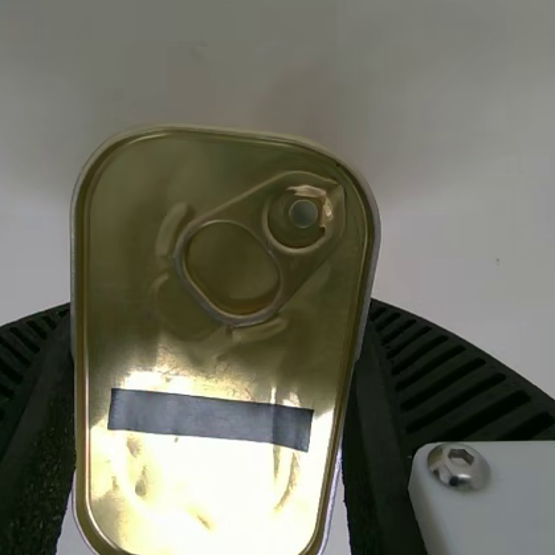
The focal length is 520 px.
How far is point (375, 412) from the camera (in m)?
0.083
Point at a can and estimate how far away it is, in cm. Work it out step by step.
Location: (227, 245)
Edges: (74, 341), (350, 373)
Span in pixels = sqrt((350 - 74)^2 + (373 - 341)^2) = 278 px
Actual span: about 5.2 cm
Depth = focal length * actual span / span in pixels = 520 * 5.2 / 278 = 9.7 cm
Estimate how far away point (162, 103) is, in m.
0.168
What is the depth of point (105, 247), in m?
0.094
